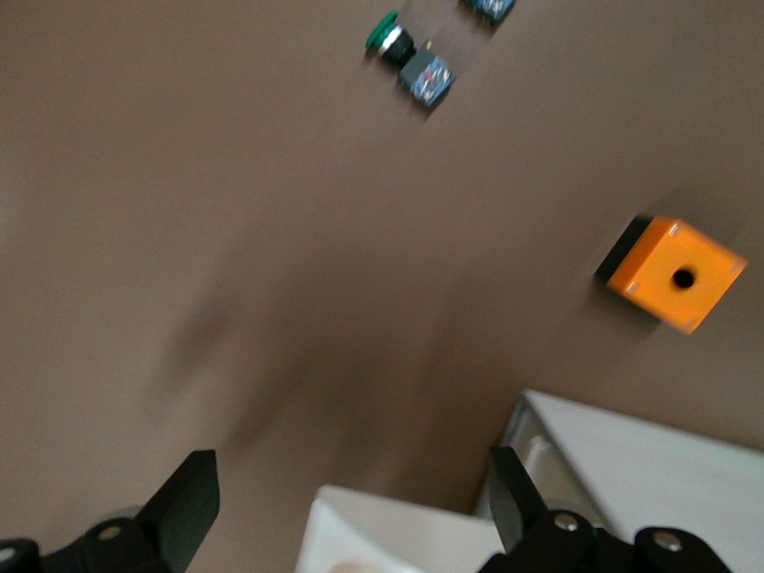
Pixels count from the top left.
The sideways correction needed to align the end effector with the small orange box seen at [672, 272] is 26 cm right.
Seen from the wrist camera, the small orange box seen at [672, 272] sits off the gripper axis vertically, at 5 cm up.
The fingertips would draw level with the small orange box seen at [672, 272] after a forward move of 24 cm.
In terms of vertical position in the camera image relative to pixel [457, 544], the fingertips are further up.
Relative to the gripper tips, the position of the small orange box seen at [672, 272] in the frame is higher.
